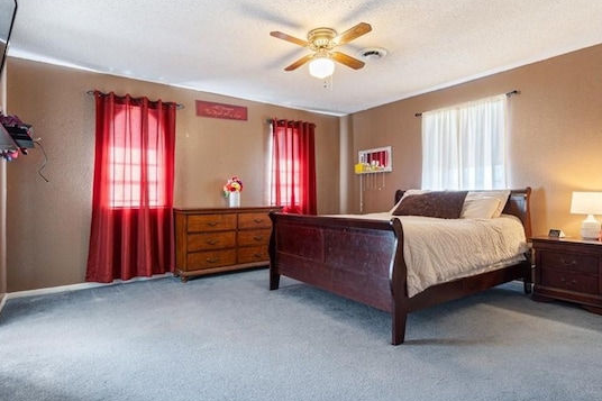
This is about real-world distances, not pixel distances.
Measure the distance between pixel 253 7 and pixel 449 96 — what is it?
3.09 m

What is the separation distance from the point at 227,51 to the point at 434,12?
6.17 ft

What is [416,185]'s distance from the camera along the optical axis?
16.5 ft

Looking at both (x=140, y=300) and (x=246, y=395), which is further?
(x=140, y=300)

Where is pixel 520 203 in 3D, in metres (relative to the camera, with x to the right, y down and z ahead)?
(2.37, 0.03, 3.87)

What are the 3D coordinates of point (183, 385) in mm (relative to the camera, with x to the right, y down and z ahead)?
(-637, 1000, 1805)

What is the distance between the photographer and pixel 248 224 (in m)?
4.49

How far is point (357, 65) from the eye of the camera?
308cm

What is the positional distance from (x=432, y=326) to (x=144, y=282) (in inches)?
123

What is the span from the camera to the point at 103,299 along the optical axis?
10.8 ft

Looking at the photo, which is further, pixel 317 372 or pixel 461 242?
pixel 461 242

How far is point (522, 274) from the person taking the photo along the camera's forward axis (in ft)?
12.3

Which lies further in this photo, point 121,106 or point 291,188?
point 291,188

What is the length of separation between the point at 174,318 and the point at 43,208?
6.77 ft

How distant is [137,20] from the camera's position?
270 cm

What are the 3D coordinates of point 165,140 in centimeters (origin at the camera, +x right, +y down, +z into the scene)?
(-172, -75, 418)

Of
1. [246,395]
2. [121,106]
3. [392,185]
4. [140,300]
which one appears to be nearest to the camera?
[246,395]

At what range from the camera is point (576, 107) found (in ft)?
11.7

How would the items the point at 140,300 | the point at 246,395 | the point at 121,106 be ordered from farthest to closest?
the point at 121,106, the point at 140,300, the point at 246,395

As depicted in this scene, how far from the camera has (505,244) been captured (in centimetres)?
346

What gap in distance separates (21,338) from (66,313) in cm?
54

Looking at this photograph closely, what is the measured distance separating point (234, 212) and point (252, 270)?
2.82ft

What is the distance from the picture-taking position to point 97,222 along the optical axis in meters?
3.68
